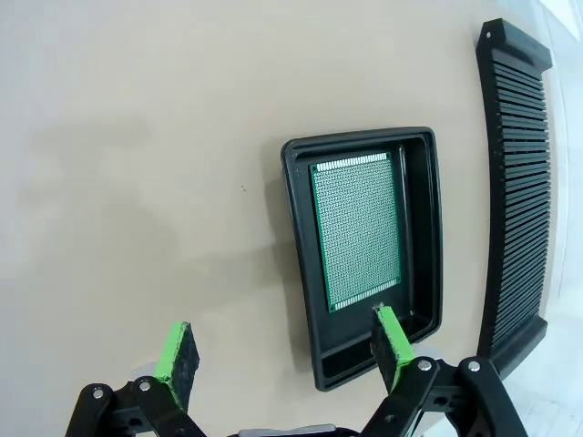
[request] Estimate the distance between the camera and the surface at 561,156. Give it in millimeters.
[reply] It's about 1097mm away.
[request] What's the camera depth reading for the surface at 113,76 (millimeters)?
[reply] That's 167mm.
[request] Which is the far one, the surface at 290,254 or the surface at 109,326?
[reply] I'd go with the surface at 290,254.
